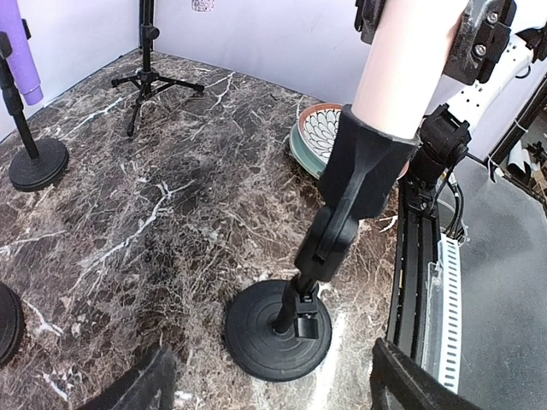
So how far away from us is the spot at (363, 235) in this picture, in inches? 16.0 in
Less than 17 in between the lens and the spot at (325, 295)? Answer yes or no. yes
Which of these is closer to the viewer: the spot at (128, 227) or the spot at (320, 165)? the spot at (128, 227)
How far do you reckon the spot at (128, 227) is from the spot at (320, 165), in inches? 11.2 in
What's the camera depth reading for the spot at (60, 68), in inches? 18.8 in
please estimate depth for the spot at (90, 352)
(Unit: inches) 9.5 in
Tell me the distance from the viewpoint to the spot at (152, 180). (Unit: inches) 15.6 in
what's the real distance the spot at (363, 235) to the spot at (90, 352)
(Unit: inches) 14.9 in
